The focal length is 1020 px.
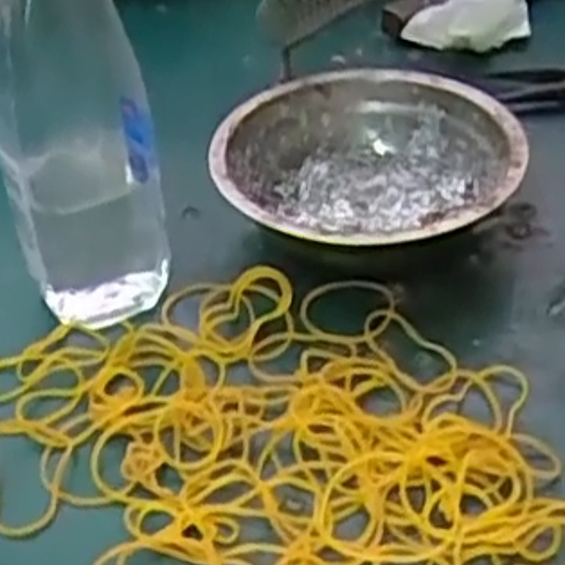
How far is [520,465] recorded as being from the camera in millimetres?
337

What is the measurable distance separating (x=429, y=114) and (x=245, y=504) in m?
0.20

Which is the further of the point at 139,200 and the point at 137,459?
the point at 139,200

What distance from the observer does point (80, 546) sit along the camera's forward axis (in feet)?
1.08

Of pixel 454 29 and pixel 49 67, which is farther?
pixel 454 29

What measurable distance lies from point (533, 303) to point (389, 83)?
12.1 centimetres

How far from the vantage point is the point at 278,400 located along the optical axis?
0.37 meters

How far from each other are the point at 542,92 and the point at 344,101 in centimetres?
9.4

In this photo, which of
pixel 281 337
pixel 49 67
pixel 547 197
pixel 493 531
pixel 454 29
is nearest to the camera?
pixel 493 531

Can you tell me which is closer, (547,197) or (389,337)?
(389,337)

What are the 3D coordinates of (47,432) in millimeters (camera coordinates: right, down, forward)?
(-84, 54, 361)

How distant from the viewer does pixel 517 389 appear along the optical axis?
372 millimetres

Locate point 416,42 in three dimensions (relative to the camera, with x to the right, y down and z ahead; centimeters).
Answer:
(6.7, -12.0, 52.0)

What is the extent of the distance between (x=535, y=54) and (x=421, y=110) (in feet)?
0.31

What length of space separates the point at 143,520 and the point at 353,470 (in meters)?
0.07

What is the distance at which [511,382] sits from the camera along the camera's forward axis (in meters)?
0.37

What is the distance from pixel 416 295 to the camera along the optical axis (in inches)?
15.90

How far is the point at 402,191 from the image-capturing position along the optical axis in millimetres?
426

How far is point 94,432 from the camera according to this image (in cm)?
36.3

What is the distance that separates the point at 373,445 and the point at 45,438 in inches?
4.58

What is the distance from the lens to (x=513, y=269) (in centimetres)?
41.9

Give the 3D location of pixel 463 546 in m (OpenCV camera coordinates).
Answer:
(0.056, 0.082, 0.314)

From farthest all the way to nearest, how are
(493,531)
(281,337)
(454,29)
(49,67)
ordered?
(454,29) → (281,337) → (49,67) → (493,531)
